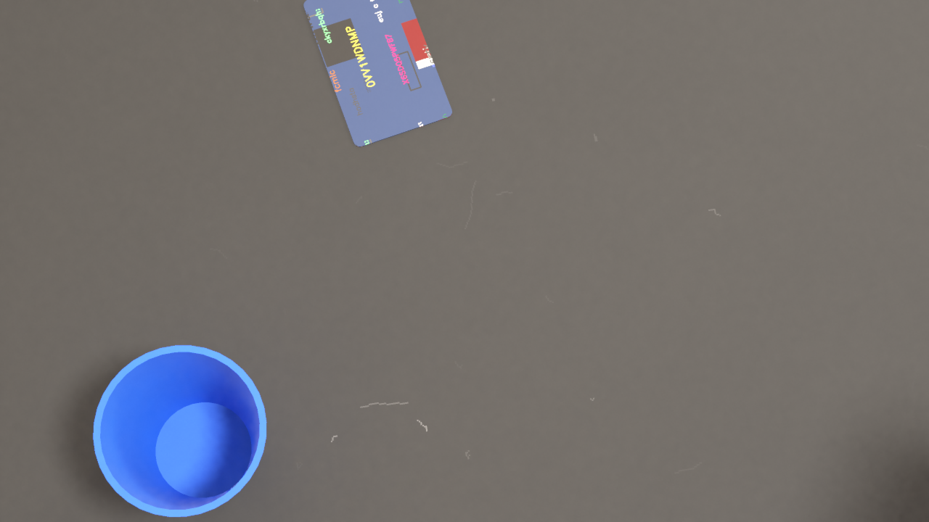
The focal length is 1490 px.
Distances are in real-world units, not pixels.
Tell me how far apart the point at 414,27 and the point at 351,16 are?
3.4cm

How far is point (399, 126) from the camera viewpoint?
77.5 cm

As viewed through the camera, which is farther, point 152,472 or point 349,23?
point 349,23

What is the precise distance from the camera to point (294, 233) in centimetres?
76.1

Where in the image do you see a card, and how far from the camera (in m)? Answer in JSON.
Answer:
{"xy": [378, 66], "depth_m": 0.783}

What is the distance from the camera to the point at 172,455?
2.389ft

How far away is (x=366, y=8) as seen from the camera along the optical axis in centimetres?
79.0

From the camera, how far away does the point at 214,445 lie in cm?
73.0

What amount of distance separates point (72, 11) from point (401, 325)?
9.48 inches

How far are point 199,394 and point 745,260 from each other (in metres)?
0.284

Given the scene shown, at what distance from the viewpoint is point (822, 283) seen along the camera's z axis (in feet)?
2.514

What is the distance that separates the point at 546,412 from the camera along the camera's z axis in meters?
0.745

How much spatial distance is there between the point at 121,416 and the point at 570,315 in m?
0.228

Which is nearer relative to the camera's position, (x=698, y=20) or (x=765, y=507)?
(x=765, y=507)

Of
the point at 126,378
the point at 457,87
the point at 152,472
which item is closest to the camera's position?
the point at 126,378

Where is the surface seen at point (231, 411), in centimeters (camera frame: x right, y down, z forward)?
(-11.5, 7.4, 73.4)

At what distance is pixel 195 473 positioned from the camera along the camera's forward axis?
727 millimetres

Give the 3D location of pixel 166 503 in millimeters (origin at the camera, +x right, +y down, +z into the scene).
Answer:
(-133, 109, 668)
